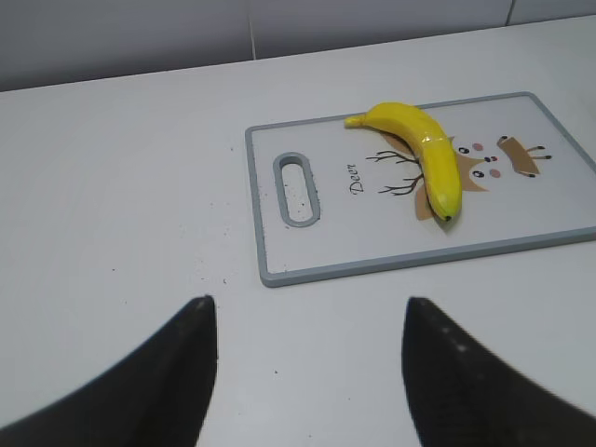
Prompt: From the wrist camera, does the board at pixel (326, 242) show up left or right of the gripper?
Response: right

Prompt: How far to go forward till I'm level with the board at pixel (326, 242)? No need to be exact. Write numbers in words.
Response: thirty centimetres

